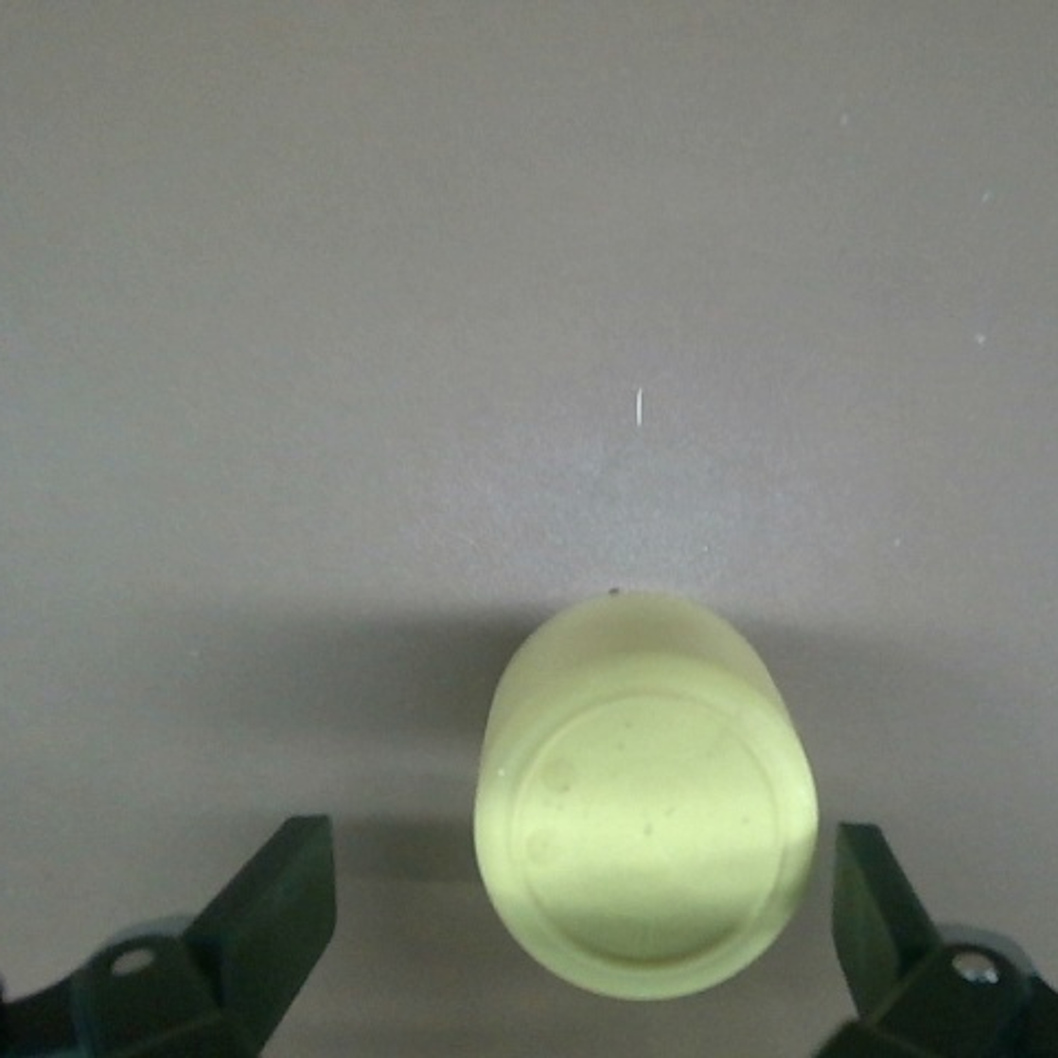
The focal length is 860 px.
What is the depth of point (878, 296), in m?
0.23
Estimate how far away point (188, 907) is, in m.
0.21
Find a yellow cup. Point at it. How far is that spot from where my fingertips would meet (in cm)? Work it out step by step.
Where the fingertips would meet: at (593, 843), depth ~ 16.4 cm
Yellow cup: at (646, 814), depth ~ 13.9 cm
Forward = object depth - fingertip depth = 13.9 - 16.4 = -2.5 cm
Right of the fingertips ~ 1.0 cm
Down from the fingertips ~ -1.4 cm
Straight-line distance = sqrt(forward**2 + right**2 + down**2) = sqrt((-2.5)**2 + 1.0**2 + (-1.4)**2) = 3.0 cm
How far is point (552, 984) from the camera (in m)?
0.21
